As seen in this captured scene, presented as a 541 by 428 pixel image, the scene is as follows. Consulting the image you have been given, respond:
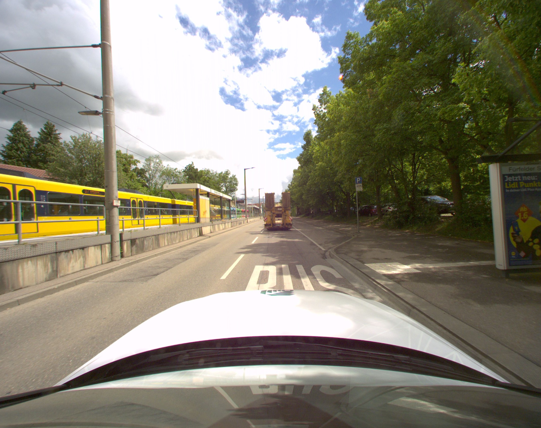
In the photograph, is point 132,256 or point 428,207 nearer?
point 132,256

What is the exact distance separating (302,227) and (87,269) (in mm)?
18295

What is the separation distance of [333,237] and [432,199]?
10.6 metres

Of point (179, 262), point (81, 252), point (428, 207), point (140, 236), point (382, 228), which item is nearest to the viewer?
point (81, 252)

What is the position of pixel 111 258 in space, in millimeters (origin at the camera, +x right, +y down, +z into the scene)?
(-5103, 1421, 6333)

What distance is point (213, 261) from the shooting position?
6758 millimetres

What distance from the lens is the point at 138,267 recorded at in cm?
614

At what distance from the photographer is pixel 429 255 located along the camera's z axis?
6.06 metres

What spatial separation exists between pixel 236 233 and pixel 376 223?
1223 centimetres

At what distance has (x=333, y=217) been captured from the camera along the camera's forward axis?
32.3 meters

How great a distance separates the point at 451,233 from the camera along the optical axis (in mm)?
9611

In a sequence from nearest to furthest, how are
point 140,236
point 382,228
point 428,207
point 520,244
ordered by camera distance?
1. point 520,244
2. point 140,236
3. point 428,207
4. point 382,228

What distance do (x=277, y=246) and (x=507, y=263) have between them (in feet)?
23.6

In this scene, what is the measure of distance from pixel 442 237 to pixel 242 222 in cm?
2473

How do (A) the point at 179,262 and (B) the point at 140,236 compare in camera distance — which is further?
(B) the point at 140,236

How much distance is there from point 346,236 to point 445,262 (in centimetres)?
805

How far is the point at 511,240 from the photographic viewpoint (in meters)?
3.89

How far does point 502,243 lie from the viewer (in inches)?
151

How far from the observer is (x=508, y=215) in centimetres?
388

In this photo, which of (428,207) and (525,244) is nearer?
(525,244)

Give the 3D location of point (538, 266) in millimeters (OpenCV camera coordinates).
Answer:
(5018, 1007, 3840)

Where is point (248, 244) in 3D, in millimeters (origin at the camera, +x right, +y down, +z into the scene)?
(-1376, 1621, 10594)

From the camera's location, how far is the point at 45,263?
179 inches
